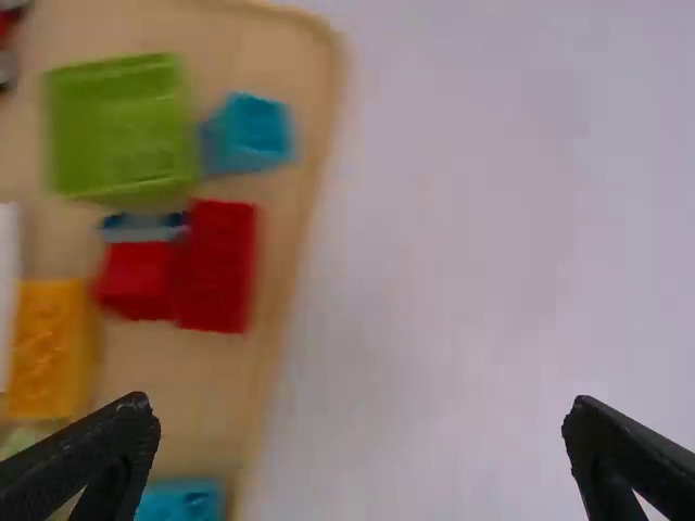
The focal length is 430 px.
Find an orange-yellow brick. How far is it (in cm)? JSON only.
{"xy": [49, 347], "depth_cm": 20.4}
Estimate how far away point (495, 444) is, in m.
0.22
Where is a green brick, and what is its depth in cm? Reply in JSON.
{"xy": [121, 124], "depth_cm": 21.7}
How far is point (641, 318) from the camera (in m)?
0.22
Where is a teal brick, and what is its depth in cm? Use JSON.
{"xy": [248, 132], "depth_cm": 21.4}
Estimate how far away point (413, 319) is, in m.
0.23
